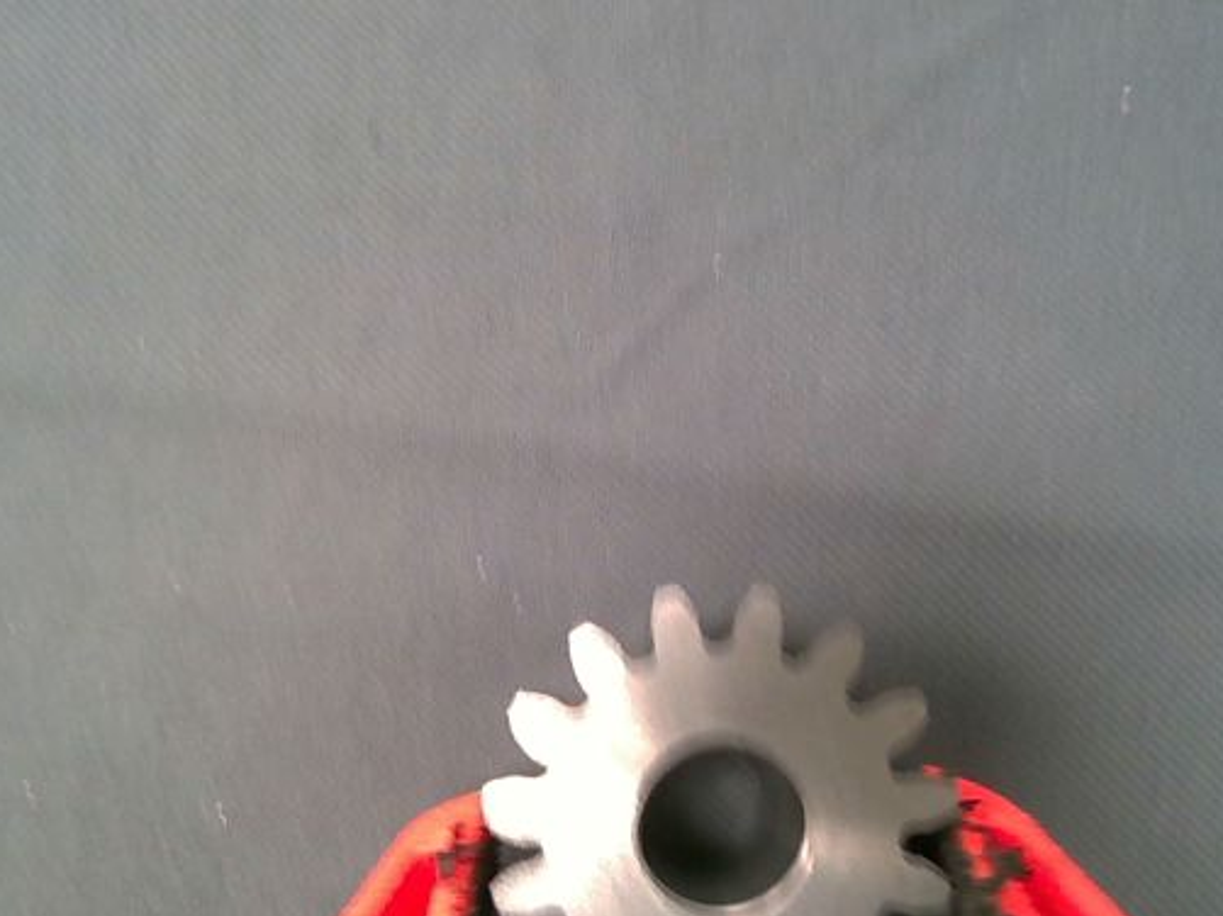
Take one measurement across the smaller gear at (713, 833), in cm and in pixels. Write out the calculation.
True span ~ 3.6 cm
Endpoints: (493, 833), (917, 833)
Span in pixels = 917 - 493 = 424 px
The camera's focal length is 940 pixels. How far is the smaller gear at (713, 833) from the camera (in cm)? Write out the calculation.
Depth = focal length * true span / span in pixels = 940 * 3.6 / 424 = 8.0 cm
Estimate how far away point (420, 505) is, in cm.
10.9
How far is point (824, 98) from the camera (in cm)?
11.3
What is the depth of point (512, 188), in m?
0.11
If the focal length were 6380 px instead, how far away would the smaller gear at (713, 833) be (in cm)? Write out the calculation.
Depth = focal length * true span / span in pixels = 6380 * 3.6 / 424 = 54.2 cm
